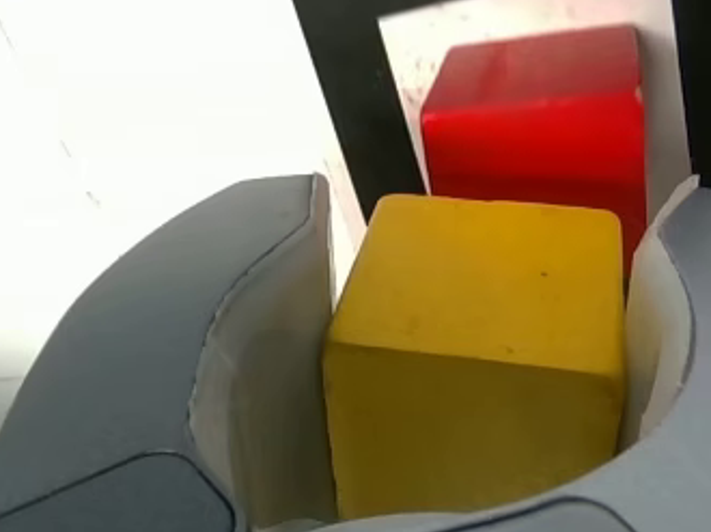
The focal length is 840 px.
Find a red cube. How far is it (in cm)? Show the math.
Position in the image: (533, 119)
Edge pixels: (426, 153), (643, 147)
Size in the image = √((643 − 426)² + (153 − 147)²) = 217 px
Actual size ≈ 3.8 cm
Distance from the camera = focal length × actual size ÷ size in the image = 840 × 3.8 ÷ 217 = 14.7 cm
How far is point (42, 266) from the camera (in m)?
0.26
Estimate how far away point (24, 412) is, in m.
0.08
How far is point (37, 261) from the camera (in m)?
0.26
